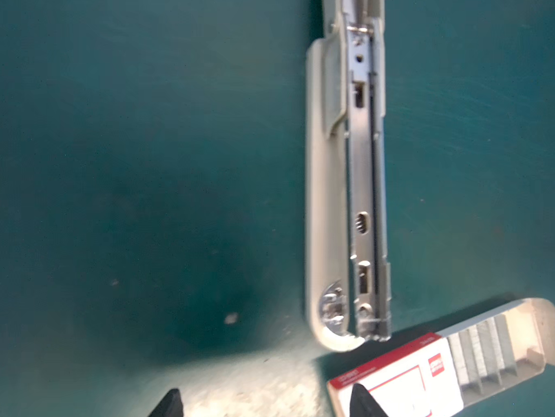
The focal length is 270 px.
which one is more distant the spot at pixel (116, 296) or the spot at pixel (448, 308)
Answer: My answer is the spot at pixel (448, 308).
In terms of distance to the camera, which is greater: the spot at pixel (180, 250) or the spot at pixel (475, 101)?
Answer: I'd go with the spot at pixel (475, 101).
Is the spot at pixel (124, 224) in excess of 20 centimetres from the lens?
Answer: No.
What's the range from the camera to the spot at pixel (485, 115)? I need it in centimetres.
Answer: The camera is 17.9 centimetres from the spot at pixel (485, 115).
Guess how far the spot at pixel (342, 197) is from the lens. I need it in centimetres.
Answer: Roughly 13.0 centimetres from the viewpoint.
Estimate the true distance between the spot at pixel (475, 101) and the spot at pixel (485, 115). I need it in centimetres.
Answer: My estimate is 1.0 centimetres.
